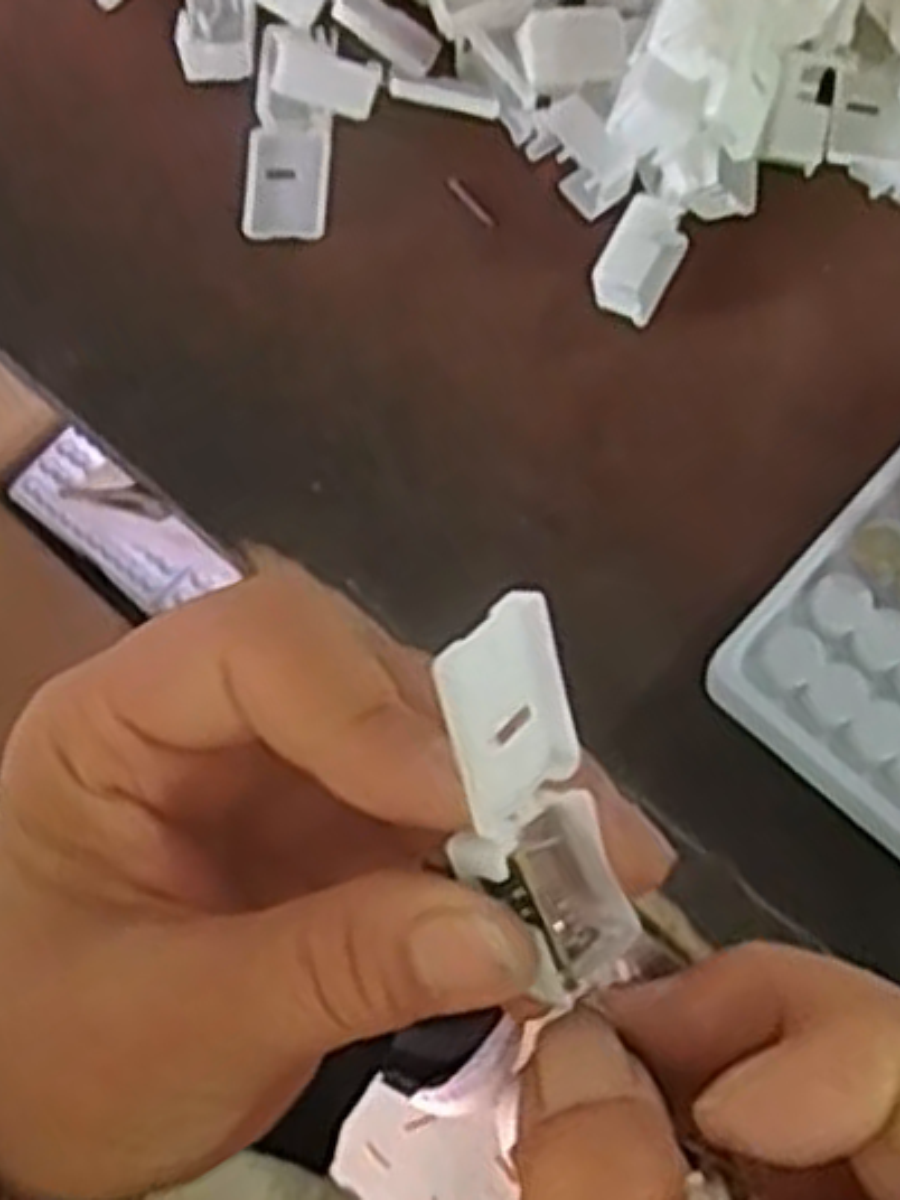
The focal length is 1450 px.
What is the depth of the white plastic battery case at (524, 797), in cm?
19.2
